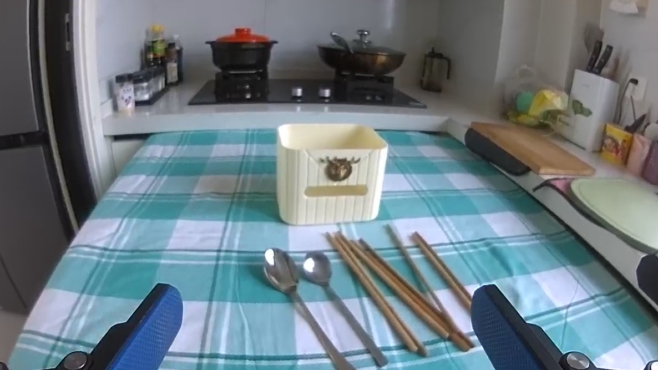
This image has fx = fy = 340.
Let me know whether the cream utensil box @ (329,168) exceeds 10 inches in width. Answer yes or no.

No.

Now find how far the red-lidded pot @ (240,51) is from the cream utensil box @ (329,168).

Roughly 71.9 centimeters.

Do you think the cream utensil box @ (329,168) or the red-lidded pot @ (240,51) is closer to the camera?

The cream utensil box.

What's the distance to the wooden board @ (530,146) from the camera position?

Roughly 72.8 centimeters.

